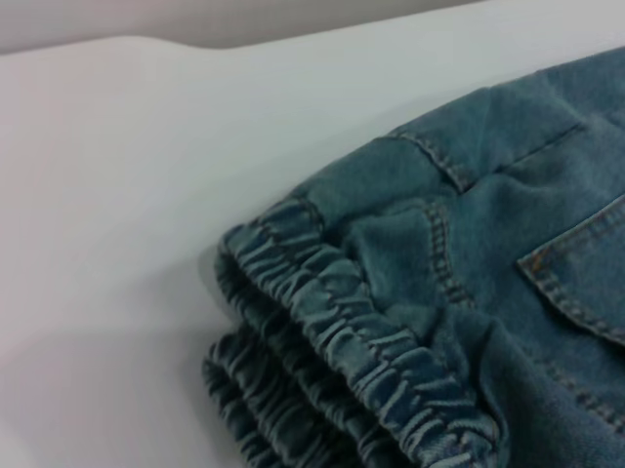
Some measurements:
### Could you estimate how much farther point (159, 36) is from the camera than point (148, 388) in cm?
11.5 cm.

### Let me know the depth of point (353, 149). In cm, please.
31.6 cm.

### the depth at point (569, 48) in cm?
40.6 cm.

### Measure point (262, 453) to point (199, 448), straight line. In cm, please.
2.4 cm.

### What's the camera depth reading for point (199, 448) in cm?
22.0 cm.

